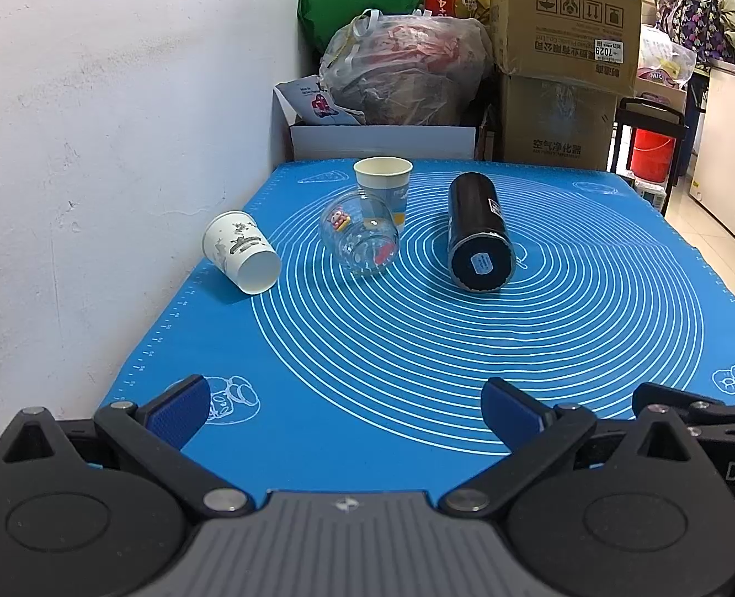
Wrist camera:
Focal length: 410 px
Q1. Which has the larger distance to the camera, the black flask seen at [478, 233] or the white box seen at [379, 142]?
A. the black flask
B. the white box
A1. B.

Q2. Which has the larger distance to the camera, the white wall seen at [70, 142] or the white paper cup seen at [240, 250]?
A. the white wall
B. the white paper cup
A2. B.

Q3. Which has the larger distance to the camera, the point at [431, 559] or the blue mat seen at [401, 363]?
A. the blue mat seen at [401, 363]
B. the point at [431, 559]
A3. A.

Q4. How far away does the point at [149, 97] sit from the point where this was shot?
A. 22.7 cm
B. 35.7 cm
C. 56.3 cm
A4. B.

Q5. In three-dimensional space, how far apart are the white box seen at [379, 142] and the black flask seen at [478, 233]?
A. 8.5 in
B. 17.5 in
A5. B.

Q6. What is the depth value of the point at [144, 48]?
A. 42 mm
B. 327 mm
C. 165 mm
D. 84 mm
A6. B.

